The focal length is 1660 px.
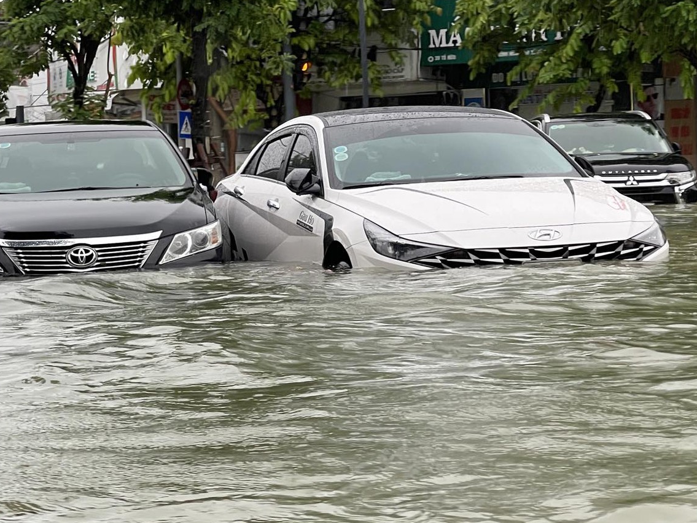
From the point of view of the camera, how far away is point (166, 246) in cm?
1038

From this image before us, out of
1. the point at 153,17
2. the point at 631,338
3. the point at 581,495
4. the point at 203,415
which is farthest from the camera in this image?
the point at 153,17

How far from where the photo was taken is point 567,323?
720 centimetres

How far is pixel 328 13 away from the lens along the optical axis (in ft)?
122

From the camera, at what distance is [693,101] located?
36186 mm

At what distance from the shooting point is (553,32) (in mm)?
32729

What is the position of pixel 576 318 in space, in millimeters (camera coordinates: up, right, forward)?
(-251, 1016, 7381)

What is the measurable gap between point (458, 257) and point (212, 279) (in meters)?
1.61

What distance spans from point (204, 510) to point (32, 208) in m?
6.94

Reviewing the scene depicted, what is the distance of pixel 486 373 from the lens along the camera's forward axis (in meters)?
5.84

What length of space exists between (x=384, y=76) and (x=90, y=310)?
95.7ft

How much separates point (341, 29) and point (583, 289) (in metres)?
28.8

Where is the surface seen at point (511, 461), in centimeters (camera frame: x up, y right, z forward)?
(-52, 42, 427)

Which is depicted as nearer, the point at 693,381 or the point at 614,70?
the point at 693,381

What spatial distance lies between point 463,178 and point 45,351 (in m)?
3.96

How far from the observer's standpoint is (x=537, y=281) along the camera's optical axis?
28.3 feet

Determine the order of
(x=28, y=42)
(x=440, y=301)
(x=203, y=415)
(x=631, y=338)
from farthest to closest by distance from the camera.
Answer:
(x=28, y=42) → (x=440, y=301) → (x=631, y=338) → (x=203, y=415)

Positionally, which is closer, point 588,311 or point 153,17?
point 588,311

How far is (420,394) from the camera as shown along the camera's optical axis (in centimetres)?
540

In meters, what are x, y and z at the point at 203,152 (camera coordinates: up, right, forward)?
(1.45, -1.92, 21.97)

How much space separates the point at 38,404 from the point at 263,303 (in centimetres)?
323

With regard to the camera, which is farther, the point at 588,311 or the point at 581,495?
the point at 588,311

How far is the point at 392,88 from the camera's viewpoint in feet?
124
